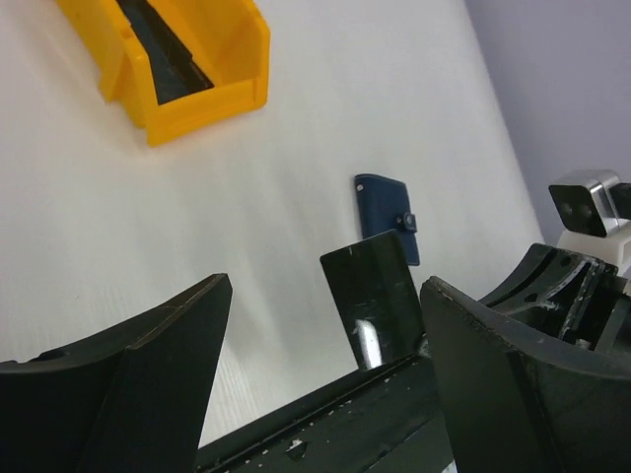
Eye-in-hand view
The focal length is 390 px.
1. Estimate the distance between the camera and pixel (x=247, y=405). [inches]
12.1 inches.
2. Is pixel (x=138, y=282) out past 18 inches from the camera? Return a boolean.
False
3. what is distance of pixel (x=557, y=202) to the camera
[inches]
10.7 inches.
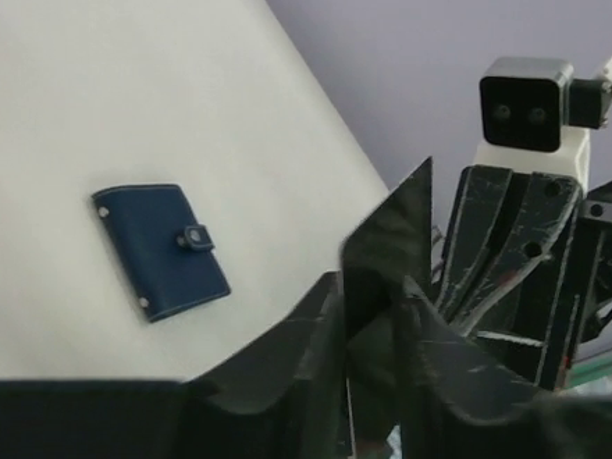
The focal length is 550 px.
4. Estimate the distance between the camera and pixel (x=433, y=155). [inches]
31.0 inches.
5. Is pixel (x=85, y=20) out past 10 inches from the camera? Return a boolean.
True
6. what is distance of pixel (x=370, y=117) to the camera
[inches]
32.0 inches.
